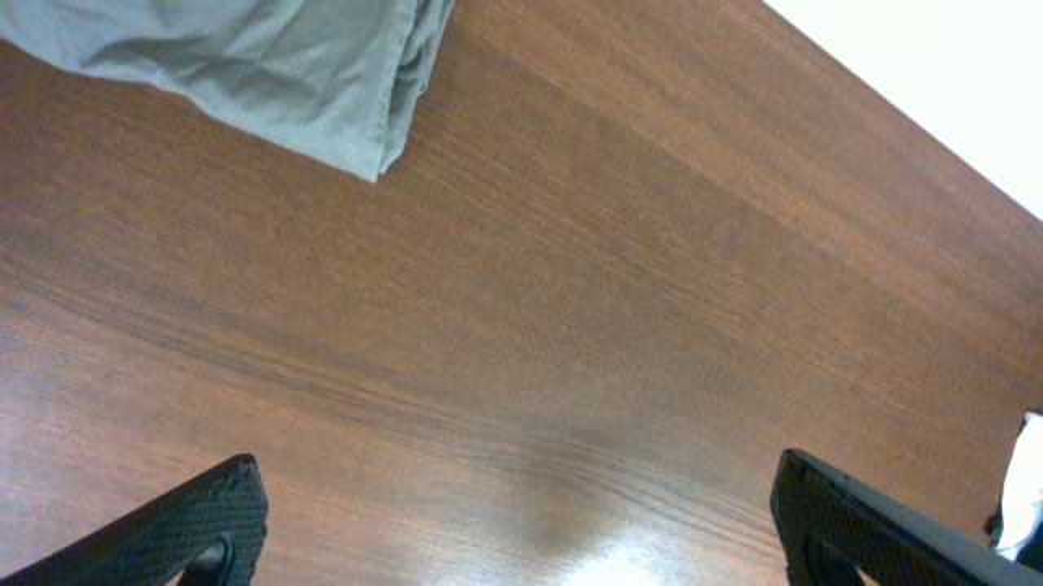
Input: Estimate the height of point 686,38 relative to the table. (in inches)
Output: 0.0
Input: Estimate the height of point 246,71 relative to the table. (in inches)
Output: 1.2
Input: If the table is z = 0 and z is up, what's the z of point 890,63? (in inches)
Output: 1.2
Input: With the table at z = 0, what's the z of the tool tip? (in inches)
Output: 11.3
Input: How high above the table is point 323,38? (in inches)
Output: 1.6
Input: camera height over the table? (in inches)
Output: 14.7
